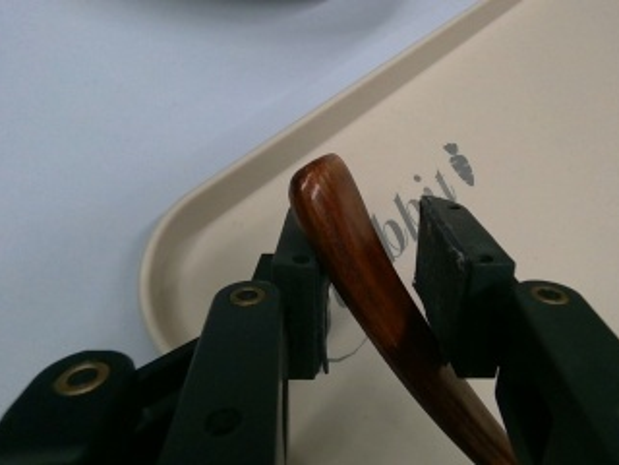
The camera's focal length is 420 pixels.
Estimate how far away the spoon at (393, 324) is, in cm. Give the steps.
Actual size: about 1.2 cm
Endpoints: (369, 339), (417, 310)
Size in pixels = sqrt((417 - 369)^2 + (339 - 310)^2) = 56 px
Depth = focal length * actual size / size in pixels = 420 * 1.2 / 56 = 9.0 cm
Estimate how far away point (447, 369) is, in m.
0.090
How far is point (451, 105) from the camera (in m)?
0.171
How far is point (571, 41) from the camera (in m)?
0.214
